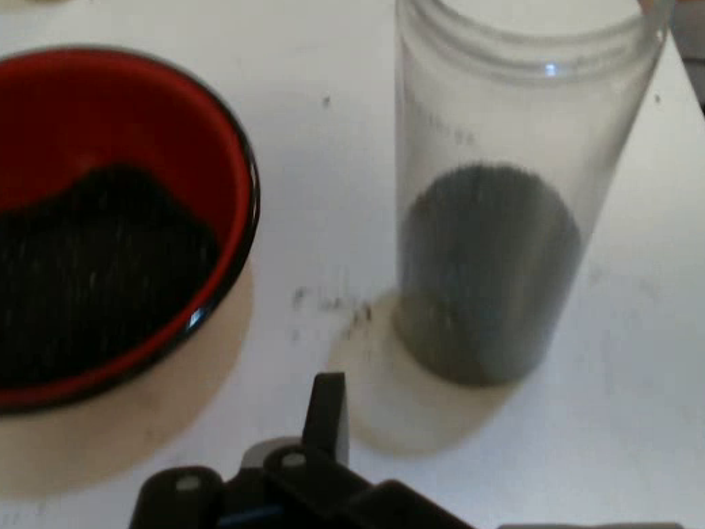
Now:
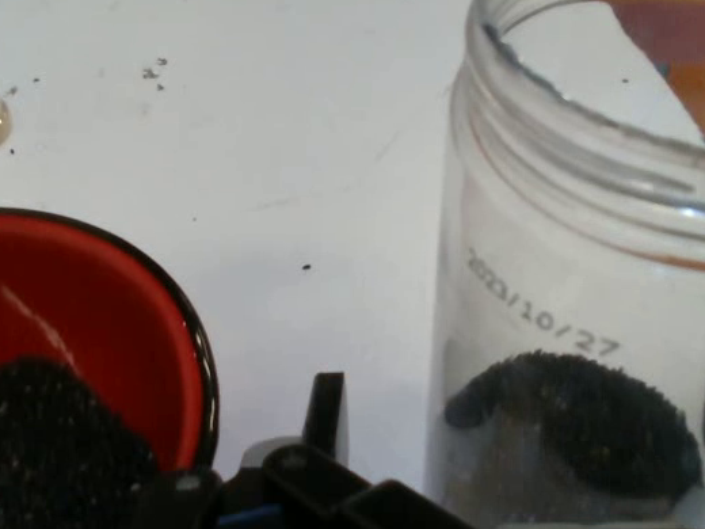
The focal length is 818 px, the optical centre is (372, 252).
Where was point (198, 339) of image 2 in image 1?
[246, 152]
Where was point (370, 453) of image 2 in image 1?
[370, 243]
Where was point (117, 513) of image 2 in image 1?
[191, 269]
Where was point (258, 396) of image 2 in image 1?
[289, 200]
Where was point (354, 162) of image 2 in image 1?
[372, 15]
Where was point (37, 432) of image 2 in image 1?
[131, 215]
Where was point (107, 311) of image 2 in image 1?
[179, 130]
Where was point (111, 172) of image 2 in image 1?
[173, 18]
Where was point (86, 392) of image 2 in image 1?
[164, 190]
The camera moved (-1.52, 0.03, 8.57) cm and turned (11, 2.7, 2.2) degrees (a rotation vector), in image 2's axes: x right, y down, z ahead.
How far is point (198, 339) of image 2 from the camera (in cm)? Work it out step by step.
Match in image 1: (246, 152)
Lens distortion: small
Corrected for the turn = (246, 152) rotated by (-11, -2.7, -2.2) degrees = (206, 315)
Disparity in y = 315 - 339 = -24 px
Pixels from centre = 315 - 252 = 63 px
Depth = (focal length × move down - pixels from centre × move ahead) / disparity = (818 × 0.03 - 63 × 8.57) / (-24) = (24.54 - 539.91) / (-24) = -515.37 / (-24) = 21.5 cm
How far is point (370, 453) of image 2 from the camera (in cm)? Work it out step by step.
Match in image 1: (370, 243)
Lens distortion: small
Corrected for the turn = (370, 243) rotated by (-11, -2.7, -2.2) degrees = (334, 403)
Disparity in y = 403 - 453 = -50 px
Pixels from centre = 403 - 252 = 151 px
Depth = (focal length × move down - pixels from centre × move ahead) / disparity = (818 × 0.03 - 151 × 8.57) / (-50) = (24.54 - 1294.07) / (-50) = -1269.53 / (-50) = 25.4 cm
